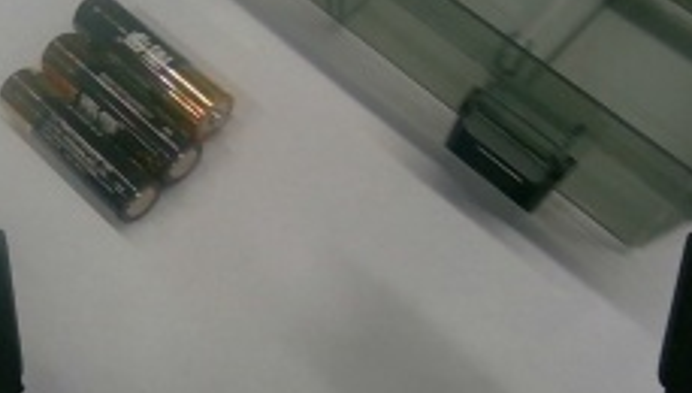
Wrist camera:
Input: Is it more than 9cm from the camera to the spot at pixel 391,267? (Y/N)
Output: Y
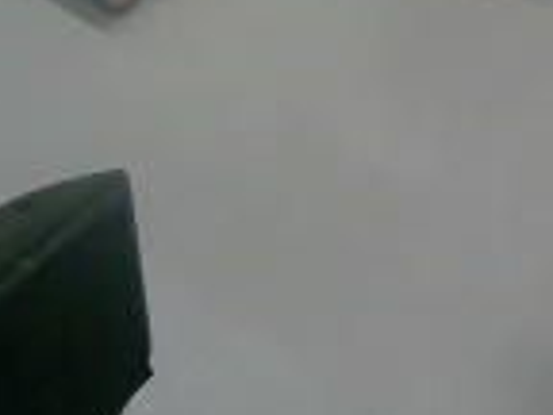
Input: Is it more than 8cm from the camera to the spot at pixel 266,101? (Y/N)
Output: Y
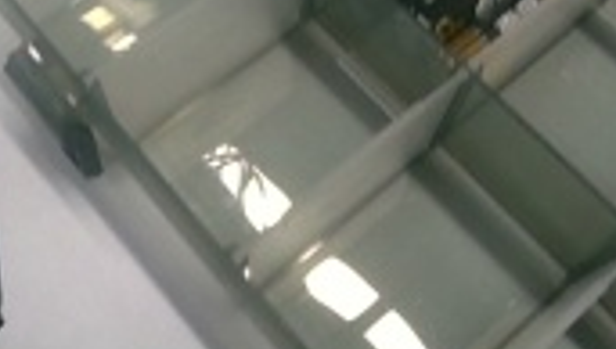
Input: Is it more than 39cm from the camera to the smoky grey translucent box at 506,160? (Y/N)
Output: N
